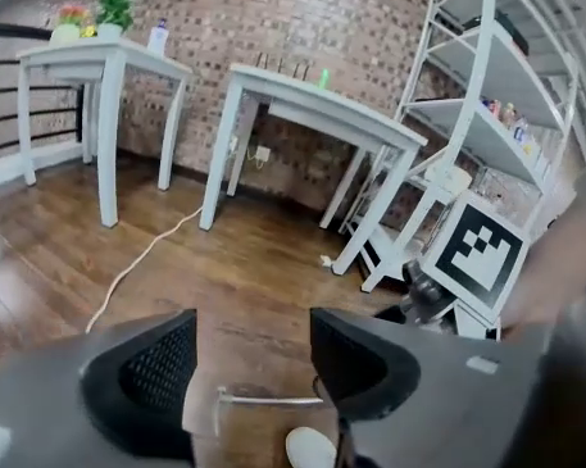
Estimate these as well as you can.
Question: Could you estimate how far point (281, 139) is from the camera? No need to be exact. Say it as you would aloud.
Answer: one hundred twenty centimetres

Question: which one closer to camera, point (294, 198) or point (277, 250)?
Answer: point (277, 250)

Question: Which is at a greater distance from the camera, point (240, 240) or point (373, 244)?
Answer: point (373, 244)

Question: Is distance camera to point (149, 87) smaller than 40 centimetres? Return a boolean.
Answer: false

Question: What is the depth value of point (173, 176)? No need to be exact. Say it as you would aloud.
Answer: one hundred twenty-four centimetres

